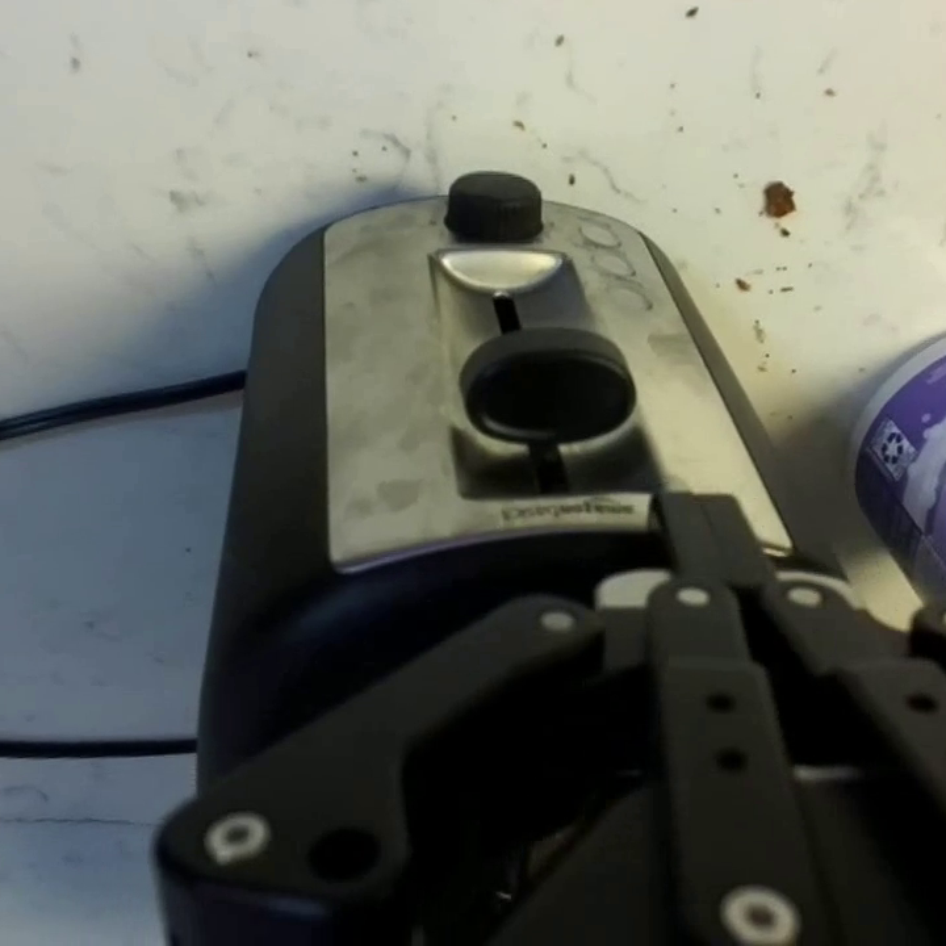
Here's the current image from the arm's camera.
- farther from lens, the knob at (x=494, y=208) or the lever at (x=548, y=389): knob
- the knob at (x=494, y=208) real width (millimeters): 28
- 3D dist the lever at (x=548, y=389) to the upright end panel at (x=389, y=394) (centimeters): 4.2
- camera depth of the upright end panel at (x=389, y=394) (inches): 8.9
